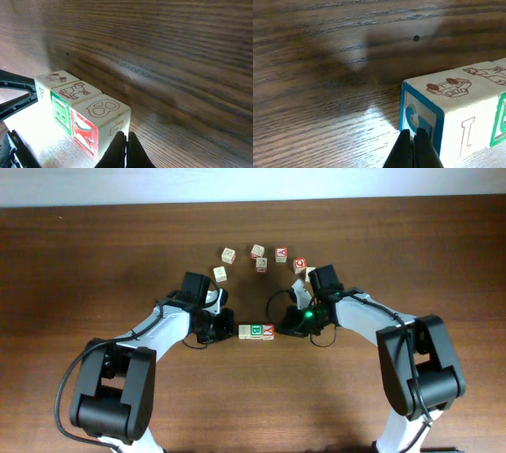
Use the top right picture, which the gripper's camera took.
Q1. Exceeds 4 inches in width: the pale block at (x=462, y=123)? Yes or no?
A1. No

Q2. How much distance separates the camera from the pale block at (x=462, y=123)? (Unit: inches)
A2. I'd estimate 3.5 inches.

